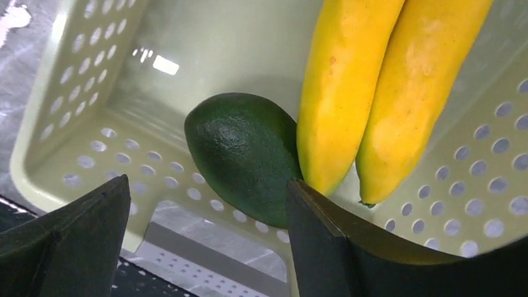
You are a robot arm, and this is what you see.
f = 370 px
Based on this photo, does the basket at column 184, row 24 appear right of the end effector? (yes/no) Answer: No
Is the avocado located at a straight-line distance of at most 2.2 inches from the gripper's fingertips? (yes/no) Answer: Yes
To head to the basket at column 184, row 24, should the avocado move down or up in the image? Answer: Up
